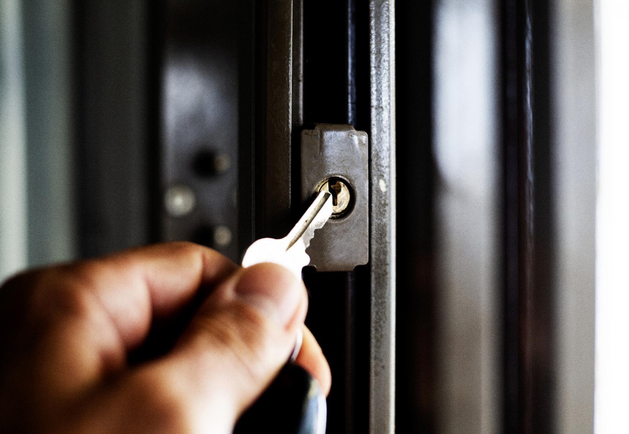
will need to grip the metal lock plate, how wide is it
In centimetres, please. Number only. 2.8
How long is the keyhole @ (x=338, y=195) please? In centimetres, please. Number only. 1.7
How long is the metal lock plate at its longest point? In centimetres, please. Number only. 6.1
